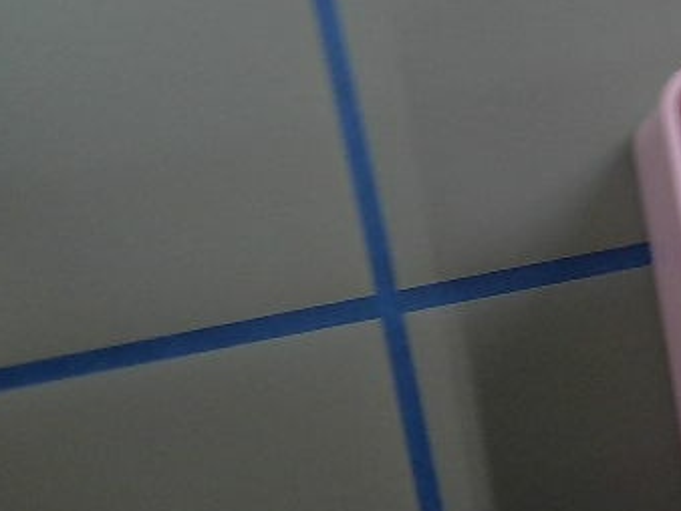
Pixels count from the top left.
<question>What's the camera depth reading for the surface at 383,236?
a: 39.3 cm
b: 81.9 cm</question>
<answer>a: 39.3 cm</answer>
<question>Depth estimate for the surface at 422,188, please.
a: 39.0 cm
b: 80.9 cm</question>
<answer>a: 39.0 cm</answer>
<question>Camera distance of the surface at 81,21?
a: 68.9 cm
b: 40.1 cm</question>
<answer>b: 40.1 cm</answer>
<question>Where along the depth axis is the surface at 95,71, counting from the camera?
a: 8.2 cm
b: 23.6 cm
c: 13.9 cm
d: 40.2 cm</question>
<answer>d: 40.2 cm</answer>
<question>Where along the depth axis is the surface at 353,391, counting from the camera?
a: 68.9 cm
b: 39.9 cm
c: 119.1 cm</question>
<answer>b: 39.9 cm</answer>
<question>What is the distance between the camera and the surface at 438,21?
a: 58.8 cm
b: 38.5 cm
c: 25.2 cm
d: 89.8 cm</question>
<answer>b: 38.5 cm</answer>
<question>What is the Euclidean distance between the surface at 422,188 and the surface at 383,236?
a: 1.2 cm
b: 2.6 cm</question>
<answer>b: 2.6 cm</answer>
